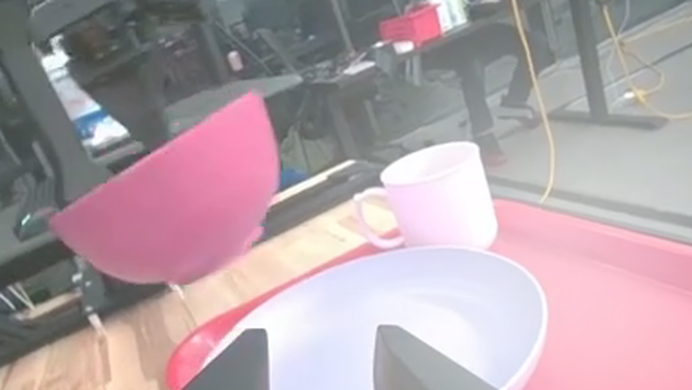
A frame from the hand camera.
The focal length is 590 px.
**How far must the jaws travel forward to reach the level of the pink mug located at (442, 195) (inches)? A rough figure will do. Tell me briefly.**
15 in forward.

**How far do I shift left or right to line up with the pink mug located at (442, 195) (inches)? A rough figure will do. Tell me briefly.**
Roughly 6 in to the right for the pink mug located at (442, 195).

